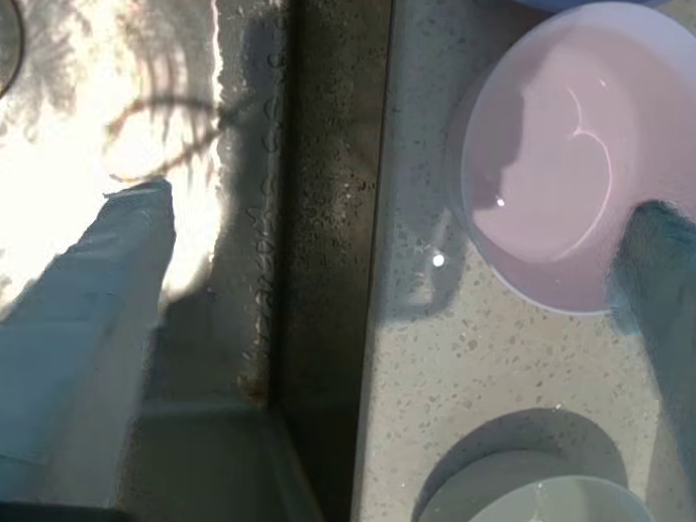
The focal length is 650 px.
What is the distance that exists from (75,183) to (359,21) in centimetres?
24.5

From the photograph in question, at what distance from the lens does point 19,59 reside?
0.431 meters

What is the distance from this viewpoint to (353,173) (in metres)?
0.330

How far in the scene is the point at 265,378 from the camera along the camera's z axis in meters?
0.506

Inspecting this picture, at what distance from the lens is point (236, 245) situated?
19.12 inches

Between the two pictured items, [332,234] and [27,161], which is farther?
[27,161]

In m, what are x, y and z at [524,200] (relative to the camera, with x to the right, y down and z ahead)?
(0.079, -0.027, 0.294)

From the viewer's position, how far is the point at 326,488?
1.198 feet

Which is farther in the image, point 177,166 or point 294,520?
point 177,166

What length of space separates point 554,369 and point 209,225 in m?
0.268

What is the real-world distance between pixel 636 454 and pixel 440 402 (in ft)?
0.384

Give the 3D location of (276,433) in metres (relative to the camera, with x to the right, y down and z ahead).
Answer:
(-0.052, 0.124, 0.476)

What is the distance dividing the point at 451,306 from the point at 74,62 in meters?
0.312

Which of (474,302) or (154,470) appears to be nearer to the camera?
(474,302)

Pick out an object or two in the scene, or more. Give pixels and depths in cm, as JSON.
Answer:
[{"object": "counter", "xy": [497, 357], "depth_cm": 31.1}, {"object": "pale pink bowl", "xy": [577, 145], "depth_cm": 29.5}]

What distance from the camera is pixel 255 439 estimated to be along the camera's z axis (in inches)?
18.58

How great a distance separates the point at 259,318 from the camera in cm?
49.9

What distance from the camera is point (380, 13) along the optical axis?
0.956 feet
